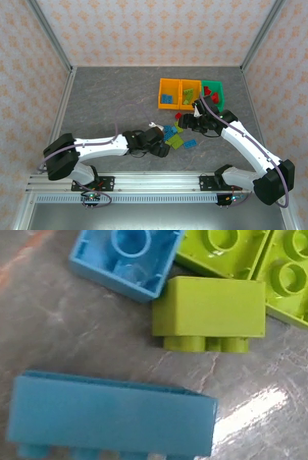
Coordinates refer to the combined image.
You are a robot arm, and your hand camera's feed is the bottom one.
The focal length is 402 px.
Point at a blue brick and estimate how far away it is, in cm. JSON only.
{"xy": [111, 415], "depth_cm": 12.2}
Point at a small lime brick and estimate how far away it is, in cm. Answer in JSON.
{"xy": [208, 313], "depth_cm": 13.0}
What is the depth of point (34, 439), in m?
0.12
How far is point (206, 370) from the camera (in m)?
0.16
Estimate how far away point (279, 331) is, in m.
0.17
